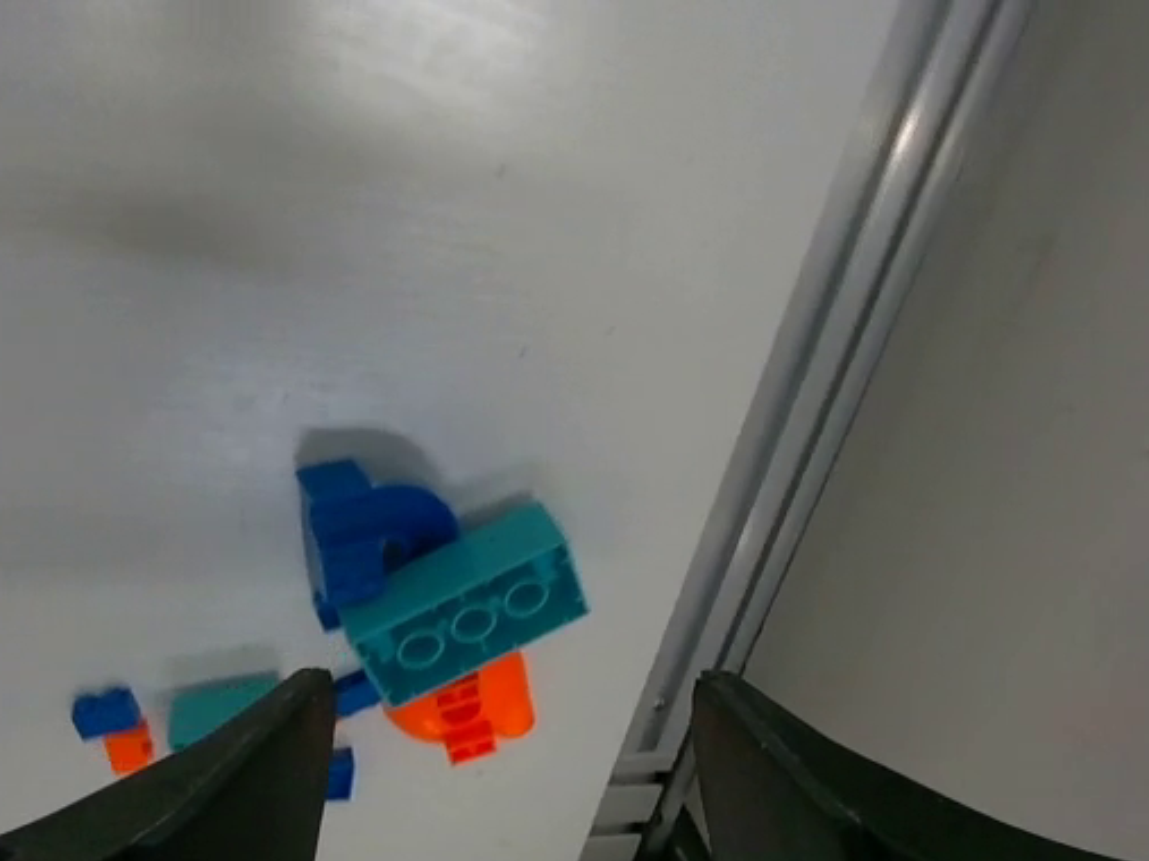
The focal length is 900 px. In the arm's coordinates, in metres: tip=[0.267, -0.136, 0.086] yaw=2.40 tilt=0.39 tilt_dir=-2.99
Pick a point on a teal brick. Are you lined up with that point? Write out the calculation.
Teal brick: at (465, 601)
Spot straight below the gripper: (412, 430)
Error right in the image ≈ 0.009 m
Error up in the image ≈ -0.041 m
Image right, in the arm's axes = (cos(yaw), sin(yaw)) = (cos(2.40), sin(2.40)) = (-0.737, 0.675)
Image up, in the arm's axes = (-sin(yaw), cos(yaw)) = (-0.675, -0.737)
Move = error right · image right + error up · image up = 0.009 · (-0.737, 0.675) + (-0.041) · (-0.675, -0.737) = (0.021, 0.036) m
Goal = tip + move = (0.267, -0.136) + (0.021, 0.036) = (0.288, -0.100) m
Distance to move = √(0.021² + 0.036²) = 0.042 m
Lined up (within 0.02 m)? 0.042 ≥ 0.02, so no
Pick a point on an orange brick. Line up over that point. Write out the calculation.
Orange brick: at (465, 717)
Spot straight below the gripper: (412, 430)
Error right in the image ≈ 0.009 m
Error up in the image ≈ -0.092 m
Image right, in the arm's axes = (cos(yaw), sin(yaw)) = (cos(2.40), sin(2.40)) = (-0.737, 0.675)
Image up, in the arm's axes = (-sin(yaw), cos(yaw)) = (-0.675, -0.737)
Move = error right · image right + error up · image up = 0.009 · (-0.737, 0.675) + (-0.092) · (-0.675, -0.737) = (0.055, 0.074) m
Goal = tip + move = (0.267, -0.136) + (0.055, 0.074) = (0.322, -0.062) m
Distance to move = √(0.055² + 0.074²) = 0.092 m
Lined up to begin with (within 0.02 m)? 0.092 ≥ 0.02, so no
